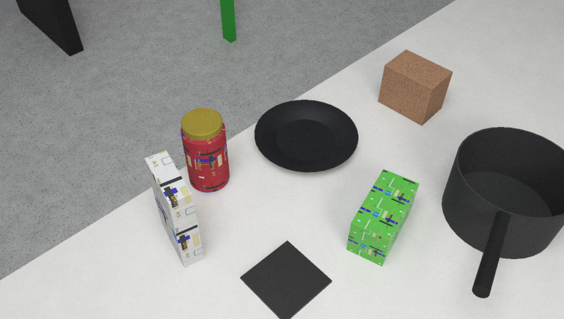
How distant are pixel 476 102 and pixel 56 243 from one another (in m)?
1.534

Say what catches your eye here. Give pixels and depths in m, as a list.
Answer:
- tile (286, 280): 0.809 m
- box (175, 207): 0.718 m

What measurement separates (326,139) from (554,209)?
0.429 meters

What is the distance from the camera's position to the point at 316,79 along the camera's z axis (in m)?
2.567

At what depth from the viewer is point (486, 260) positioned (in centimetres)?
68.8

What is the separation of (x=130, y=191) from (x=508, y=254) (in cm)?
156.9

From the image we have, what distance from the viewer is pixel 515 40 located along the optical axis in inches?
50.59

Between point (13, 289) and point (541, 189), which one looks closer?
point (13, 289)

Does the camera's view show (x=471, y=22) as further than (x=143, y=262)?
Yes

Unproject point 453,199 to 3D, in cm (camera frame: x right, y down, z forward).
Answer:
(28.7, 6.6, 85.5)

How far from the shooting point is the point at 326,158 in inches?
38.94

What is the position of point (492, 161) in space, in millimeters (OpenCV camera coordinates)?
(392, 4, 954)

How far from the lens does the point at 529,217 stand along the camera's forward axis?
762 millimetres

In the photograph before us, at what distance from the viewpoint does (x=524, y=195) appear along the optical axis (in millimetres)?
934

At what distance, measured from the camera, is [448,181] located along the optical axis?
88.8 centimetres

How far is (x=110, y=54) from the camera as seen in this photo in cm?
269.6

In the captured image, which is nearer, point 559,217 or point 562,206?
point 559,217

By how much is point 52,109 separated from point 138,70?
458 mm
